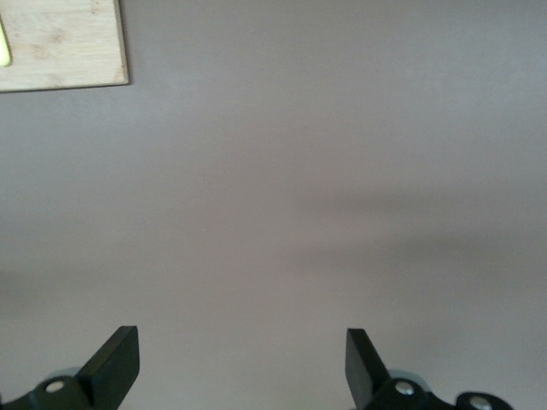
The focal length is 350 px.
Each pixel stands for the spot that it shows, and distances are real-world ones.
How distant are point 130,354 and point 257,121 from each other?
16.34 inches

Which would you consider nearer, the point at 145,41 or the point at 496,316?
the point at 145,41

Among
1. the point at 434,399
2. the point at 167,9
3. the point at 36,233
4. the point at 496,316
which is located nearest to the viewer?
the point at 434,399

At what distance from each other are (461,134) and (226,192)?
35.9cm

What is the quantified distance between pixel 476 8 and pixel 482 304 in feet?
1.468

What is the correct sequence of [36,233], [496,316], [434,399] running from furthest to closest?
1. [496,316]
2. [36,233]
3. [434,399]

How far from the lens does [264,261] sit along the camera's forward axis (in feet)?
1.835

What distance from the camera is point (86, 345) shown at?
1.930ft

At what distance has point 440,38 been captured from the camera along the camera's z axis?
1.610 ft

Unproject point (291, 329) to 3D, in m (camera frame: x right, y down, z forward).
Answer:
(0.030, 0.206, 0.585)

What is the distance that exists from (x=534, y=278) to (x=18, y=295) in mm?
839

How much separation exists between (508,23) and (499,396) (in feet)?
1.987

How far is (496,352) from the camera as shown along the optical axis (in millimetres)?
598

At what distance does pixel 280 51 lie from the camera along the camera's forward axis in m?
0.492

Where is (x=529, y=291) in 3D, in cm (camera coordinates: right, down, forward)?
(41.7, 14.1, 57.3)

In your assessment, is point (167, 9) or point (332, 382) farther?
point (332, 382)

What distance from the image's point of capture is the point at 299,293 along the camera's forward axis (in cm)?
57.1

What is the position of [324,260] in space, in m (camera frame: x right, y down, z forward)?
(0.081, 0.088, 0.560)

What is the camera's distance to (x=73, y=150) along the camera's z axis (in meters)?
0.518

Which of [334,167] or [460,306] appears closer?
[334,167]

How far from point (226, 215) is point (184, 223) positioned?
65 mm

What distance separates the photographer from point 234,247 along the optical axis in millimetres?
554

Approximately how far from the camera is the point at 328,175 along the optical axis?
531mm
